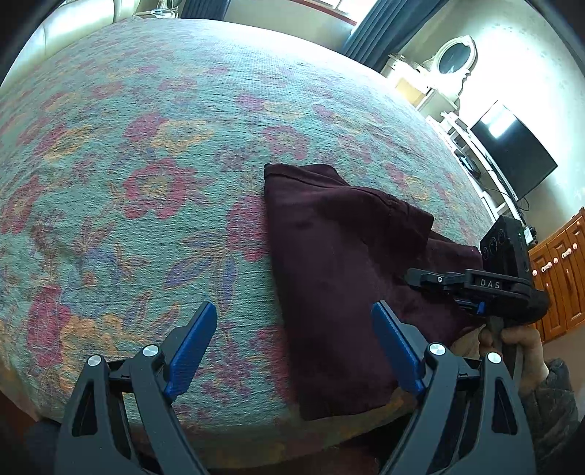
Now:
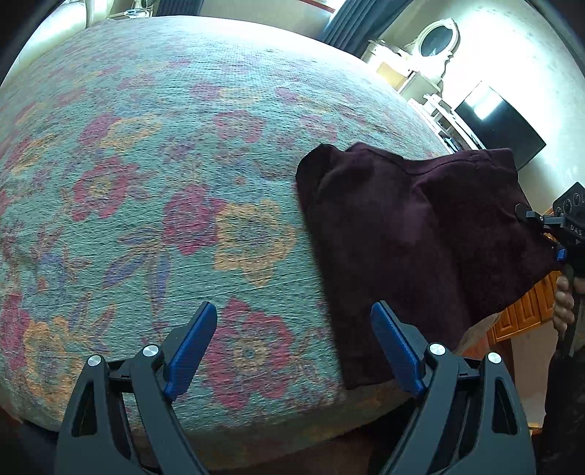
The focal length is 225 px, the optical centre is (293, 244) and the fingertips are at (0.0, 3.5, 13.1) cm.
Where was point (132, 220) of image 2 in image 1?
[195, 224]
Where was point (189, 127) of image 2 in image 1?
[242, 138]
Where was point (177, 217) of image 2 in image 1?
[239, 225]
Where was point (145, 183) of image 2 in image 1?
[205, 188]
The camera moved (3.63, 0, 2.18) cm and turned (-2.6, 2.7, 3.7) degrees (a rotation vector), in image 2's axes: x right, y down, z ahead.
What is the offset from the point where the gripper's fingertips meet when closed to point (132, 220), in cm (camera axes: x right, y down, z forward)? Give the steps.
Match in image 1: (195, 224)
Lens distortion: too large to triangulate
Depth ≈ 13.8 cm
Right of the camera ≈ -12.1 cm
Down from the camera ≈ -1.8 cm
Offset = (right, down, depth) − fingertips = (-12.1, -1.8, 13.8) − (0.0, 3.5, 13.1) = (-12.1, -5.3, 0.7) cm
Between the fingers? no
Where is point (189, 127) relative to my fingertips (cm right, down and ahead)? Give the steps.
Match in image 1: (242, 138)
Lens distortion: too large to triangulate
Depth ≈ 22.0 cm
Right of the camera ≈ -12.2 cm
Down from the camera ≈ -13.9 cm
Offset = (right, down, depth) − fingertips = (-12.2, -13.9, 22.0) − (0.0, 3.5, 13.1) = (-12.2, -17.4, 8.9) cm
Between the fingers? no
